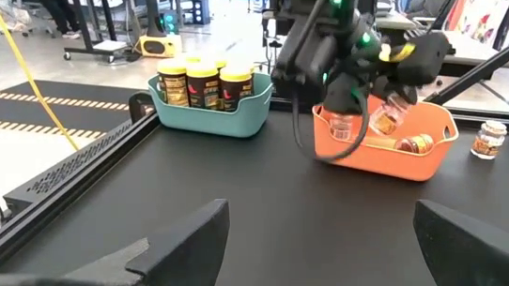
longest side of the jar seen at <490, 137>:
7cm
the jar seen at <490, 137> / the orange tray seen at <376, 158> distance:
23cm
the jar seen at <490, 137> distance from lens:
51cm
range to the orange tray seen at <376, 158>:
44cm
